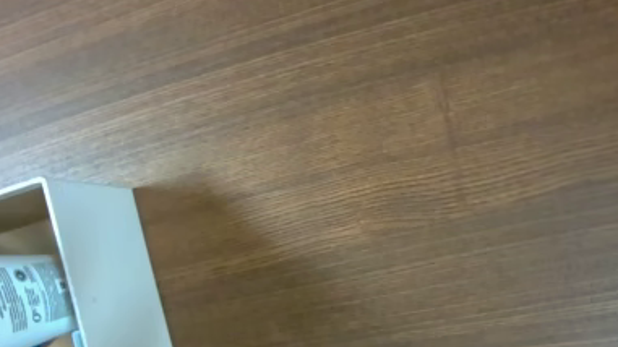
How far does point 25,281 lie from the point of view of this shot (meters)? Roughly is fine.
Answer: 0.30 meters
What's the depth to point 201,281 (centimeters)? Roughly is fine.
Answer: 39 centimeters
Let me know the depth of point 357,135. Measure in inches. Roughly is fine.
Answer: 15 inches
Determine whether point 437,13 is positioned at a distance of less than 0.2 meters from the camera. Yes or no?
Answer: no
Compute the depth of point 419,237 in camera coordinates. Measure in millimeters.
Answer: 366 millimeters
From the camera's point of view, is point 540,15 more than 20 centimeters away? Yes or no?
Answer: yes
